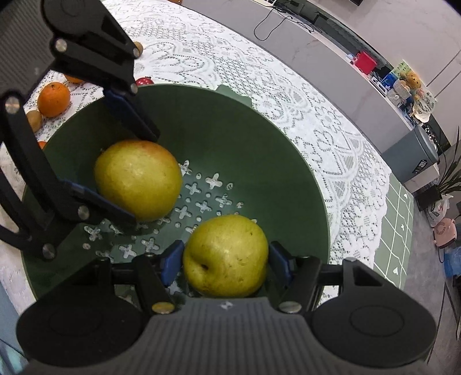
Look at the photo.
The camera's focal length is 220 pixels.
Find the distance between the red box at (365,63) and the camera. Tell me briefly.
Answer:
It's roughly 1014 millimetres from the lens.
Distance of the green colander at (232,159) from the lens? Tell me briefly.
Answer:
Close to 195 millimetres.
